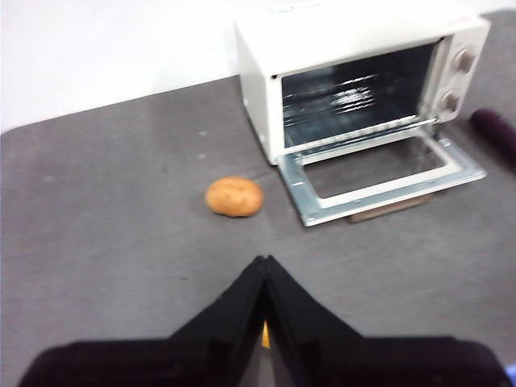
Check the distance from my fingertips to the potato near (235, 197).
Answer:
~44.8 cm
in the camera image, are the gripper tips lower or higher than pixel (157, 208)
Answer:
lower
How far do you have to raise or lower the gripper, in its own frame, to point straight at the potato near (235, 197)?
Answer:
down: 13.4 cm
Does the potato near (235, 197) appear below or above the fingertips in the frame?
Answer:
above
